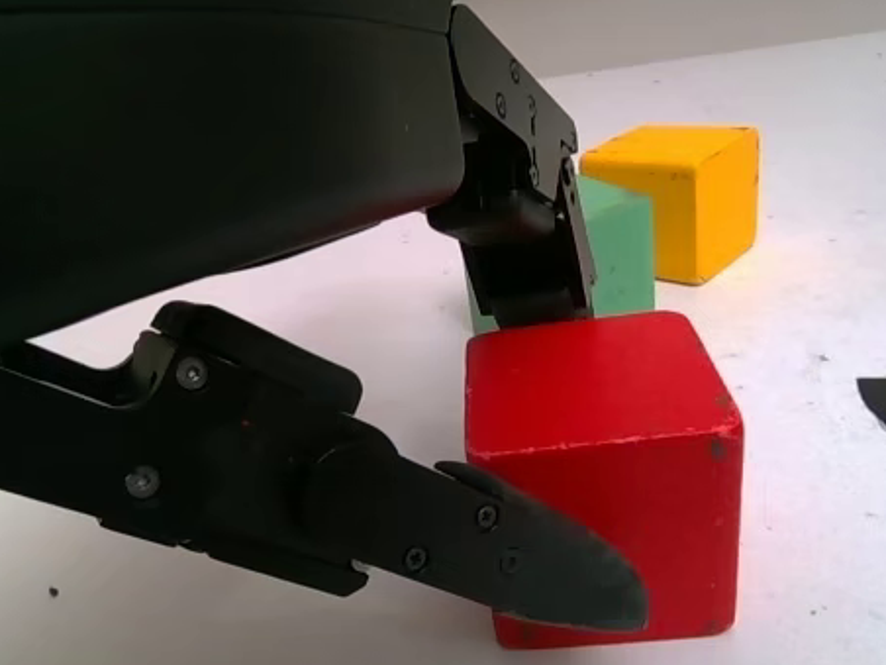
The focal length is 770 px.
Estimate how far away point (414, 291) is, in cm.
32.2
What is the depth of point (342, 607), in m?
0.176
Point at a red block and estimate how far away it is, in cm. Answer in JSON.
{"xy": [614, 452], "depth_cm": 12.3}
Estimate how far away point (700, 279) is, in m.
0.274
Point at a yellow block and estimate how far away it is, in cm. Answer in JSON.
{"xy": [696, 173], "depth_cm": 25.2}
